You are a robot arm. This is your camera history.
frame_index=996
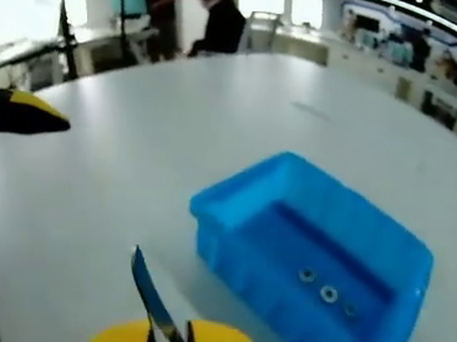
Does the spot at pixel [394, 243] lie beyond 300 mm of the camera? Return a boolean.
False
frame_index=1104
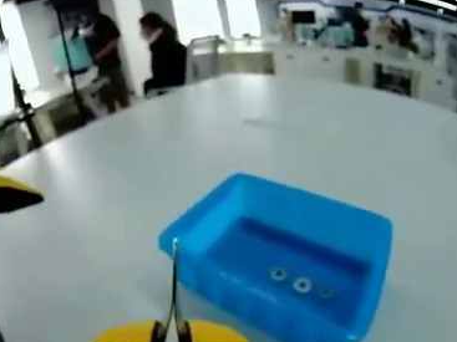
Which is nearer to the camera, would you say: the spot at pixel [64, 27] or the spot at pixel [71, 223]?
spot at pixel [71, 223]
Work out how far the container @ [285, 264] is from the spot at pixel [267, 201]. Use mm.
66
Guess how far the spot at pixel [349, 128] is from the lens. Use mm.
528
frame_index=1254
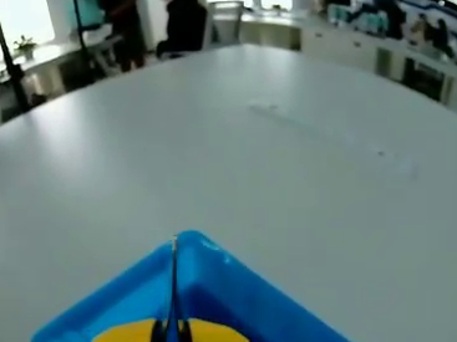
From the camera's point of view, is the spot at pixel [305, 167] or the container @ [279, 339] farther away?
spot at pixel [305, 167]
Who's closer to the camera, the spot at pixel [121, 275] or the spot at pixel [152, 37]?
spot at pixel [121, 275]
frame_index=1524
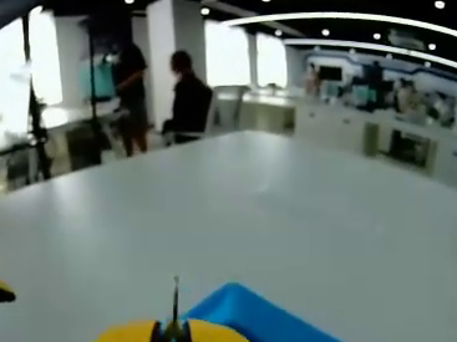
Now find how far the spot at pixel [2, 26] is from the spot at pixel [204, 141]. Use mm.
845
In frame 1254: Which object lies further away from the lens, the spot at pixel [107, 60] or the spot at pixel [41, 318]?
spot at pixel [107, 60]
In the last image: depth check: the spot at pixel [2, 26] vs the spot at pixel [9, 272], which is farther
spot at pixel [2, 26]
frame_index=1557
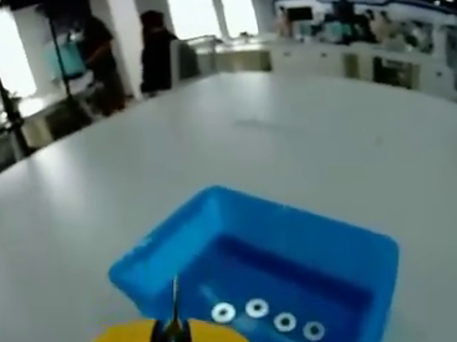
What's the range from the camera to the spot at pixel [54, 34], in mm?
1314
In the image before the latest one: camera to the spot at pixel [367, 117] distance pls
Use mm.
2424
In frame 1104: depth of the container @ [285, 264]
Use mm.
233
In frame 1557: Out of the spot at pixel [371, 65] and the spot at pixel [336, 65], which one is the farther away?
spot at pixel [371, 65]
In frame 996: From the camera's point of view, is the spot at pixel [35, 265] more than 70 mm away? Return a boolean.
True
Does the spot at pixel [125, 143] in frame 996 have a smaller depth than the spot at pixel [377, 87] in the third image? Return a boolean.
True
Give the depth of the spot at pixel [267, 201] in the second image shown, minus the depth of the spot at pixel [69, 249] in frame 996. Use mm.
81
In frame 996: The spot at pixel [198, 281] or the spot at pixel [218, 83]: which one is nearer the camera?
spot at pixel [198, 281]
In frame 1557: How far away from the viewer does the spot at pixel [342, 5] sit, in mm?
3824
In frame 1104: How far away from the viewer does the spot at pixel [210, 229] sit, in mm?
248
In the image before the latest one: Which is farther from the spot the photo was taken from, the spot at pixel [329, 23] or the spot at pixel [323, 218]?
spot at pixel [329, 23]
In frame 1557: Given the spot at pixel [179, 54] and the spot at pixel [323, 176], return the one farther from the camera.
spot at pixel [179, 54]
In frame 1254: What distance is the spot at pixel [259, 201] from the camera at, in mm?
264
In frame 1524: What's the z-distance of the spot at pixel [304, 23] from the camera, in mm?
4830
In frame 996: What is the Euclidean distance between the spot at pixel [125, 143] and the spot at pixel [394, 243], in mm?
333
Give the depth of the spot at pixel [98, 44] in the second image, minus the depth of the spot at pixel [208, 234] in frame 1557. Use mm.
1722
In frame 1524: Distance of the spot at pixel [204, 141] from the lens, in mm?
1029
